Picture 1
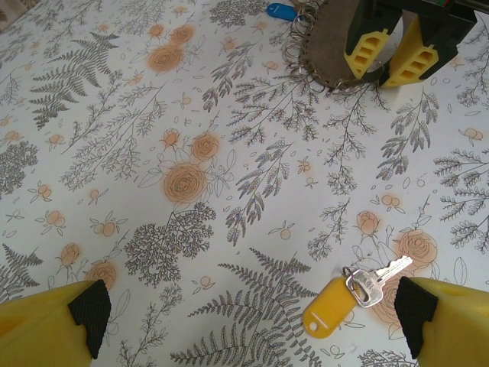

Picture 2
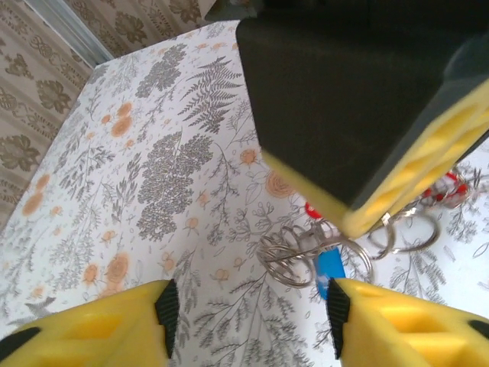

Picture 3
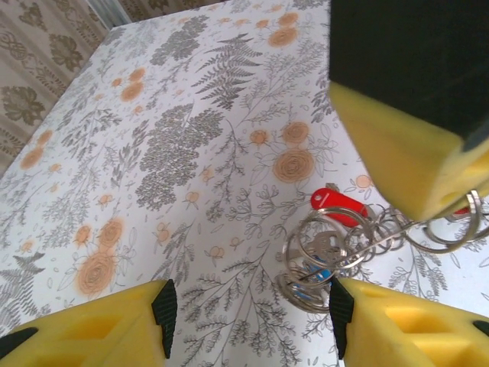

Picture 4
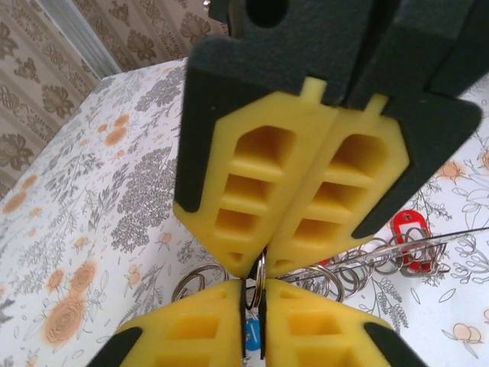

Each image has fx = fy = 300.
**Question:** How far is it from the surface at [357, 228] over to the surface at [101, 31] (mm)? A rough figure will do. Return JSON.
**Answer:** {"estimate_mm": 749}

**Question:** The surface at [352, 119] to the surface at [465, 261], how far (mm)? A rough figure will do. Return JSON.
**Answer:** {"estimate_mm": 208}

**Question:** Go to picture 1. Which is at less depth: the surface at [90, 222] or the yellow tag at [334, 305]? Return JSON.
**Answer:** {"estimate": "yellow tag at [334, 305]"}

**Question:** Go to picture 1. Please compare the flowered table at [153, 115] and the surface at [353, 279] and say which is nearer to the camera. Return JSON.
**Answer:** {"estimate": "surface at [353, 279]"}

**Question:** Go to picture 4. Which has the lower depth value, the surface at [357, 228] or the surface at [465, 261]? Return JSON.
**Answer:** {"estimate": "surface at [357, 228]"}

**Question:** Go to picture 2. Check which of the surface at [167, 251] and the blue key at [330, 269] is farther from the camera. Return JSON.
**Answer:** {"estimate": "surface at [167, 251]"}

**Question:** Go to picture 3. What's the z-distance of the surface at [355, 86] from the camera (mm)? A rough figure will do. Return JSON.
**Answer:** {"estimate_mm": 64}

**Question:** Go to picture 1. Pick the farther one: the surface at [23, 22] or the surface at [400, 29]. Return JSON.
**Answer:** {"estimate": "surface at [23, 22]"}

